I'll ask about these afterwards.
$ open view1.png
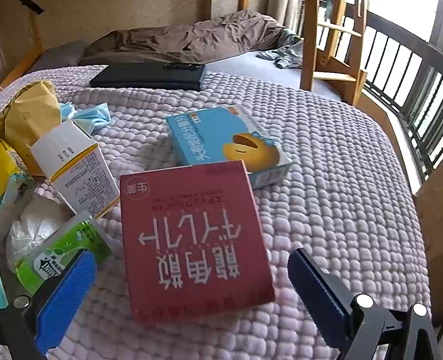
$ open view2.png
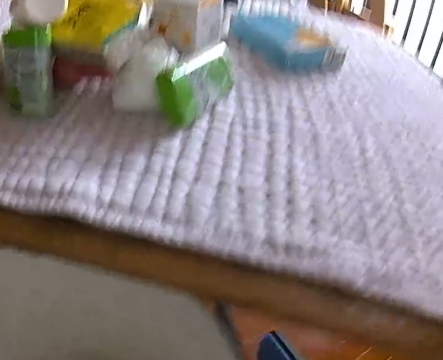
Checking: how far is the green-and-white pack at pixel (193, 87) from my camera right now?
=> Depth: 0.205 metres.
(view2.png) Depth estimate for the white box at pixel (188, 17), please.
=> Roughly 0.221 metres from the viewpoint.
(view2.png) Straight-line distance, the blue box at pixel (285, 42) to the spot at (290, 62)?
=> Best guess: 0.018 metres.
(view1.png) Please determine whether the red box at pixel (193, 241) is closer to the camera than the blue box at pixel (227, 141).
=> yes
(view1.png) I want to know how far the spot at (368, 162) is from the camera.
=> It's roughly 0.235 metres from the lens.
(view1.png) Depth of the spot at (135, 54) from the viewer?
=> Close to 1.254 metres.
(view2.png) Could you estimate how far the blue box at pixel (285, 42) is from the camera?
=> About 0.282 metres.
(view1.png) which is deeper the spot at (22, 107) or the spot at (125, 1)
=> The spot at (125, 1), by depth.
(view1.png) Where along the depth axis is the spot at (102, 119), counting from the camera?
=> 0.217 metres or so.
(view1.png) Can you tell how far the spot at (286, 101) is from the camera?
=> About 0.297 metres.
